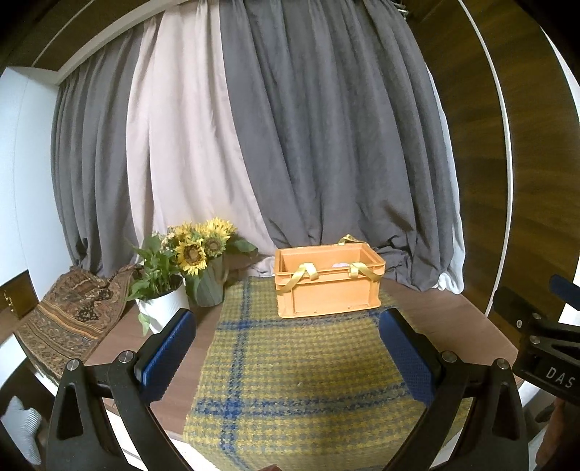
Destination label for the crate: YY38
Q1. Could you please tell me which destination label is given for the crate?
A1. The label is YY38.

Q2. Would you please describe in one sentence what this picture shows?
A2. A black robotic gripper with blue pads faces a wooden surface holding a crate on a checked cloth, potted greenery and sunflowers, with grey and pale curtains behind.

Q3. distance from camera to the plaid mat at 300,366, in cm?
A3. About 41.3 centimeters.

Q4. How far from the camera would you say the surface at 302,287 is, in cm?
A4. About 55.8 centimeters.

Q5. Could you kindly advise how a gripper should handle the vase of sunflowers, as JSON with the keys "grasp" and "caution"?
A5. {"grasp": "Hold the vase gently around its body, below the flowers", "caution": "Keep it upright and avoid crushing the petals or leaves"}

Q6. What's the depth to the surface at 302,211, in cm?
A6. About 73.8 centimeters.

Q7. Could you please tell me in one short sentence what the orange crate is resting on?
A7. The orange crate is resting on a yellow and blue plaid cloth.

